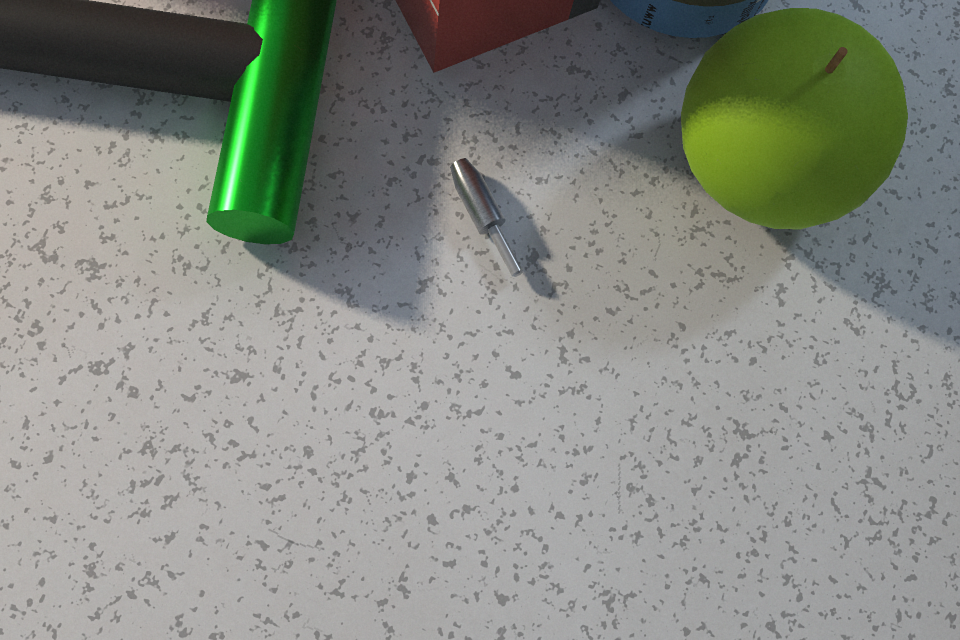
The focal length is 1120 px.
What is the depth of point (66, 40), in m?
0.344
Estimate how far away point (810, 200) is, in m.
0.327
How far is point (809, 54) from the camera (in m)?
0.319
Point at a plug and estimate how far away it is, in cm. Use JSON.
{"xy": [483, 209], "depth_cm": 35.4}
